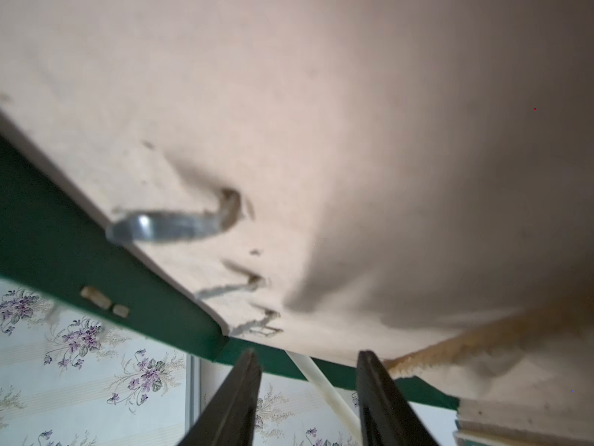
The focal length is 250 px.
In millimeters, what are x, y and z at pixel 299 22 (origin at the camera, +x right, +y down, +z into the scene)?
(0, -23, 31)

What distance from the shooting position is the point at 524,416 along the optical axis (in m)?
0.109

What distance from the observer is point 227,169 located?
0.157 ft

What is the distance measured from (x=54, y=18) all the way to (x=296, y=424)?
0.703m

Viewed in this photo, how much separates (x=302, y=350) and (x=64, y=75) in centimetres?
16.3

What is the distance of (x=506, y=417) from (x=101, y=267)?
0.184 metres

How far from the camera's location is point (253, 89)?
36 millimetres

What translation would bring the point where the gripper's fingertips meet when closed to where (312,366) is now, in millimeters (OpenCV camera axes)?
(8, 39, 72)

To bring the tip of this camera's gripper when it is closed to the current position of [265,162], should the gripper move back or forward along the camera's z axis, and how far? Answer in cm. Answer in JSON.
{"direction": "back", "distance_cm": 5.0}

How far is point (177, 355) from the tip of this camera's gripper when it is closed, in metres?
0.669

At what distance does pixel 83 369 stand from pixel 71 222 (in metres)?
0.790

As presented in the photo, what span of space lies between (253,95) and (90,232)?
0.069 metres

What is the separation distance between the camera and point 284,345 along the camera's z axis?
165mm

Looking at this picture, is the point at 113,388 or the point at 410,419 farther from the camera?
the point at 113,388

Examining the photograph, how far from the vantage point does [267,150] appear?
0.043 m

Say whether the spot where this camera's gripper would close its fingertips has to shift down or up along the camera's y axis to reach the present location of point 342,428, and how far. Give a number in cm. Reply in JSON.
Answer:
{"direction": "down", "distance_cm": 38.3}

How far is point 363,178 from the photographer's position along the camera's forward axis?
0.044 meters

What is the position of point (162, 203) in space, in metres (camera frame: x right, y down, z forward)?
(-0.033, -0.005, 0.061)

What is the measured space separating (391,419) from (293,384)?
632 mm

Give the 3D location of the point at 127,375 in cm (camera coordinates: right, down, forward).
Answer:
(-40.9, 34.2, 61.5)

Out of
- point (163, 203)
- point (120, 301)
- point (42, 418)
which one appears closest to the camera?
point (163, 203)

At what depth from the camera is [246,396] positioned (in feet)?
0.278

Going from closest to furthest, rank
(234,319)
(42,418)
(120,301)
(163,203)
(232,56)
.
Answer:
(232,56)
(163,203)
(120,301)
(234,319)
(42,418)

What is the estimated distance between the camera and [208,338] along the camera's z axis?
16.3 centimetres

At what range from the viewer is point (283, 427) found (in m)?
0.569

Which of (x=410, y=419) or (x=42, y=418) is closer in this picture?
(x=410, y=419)
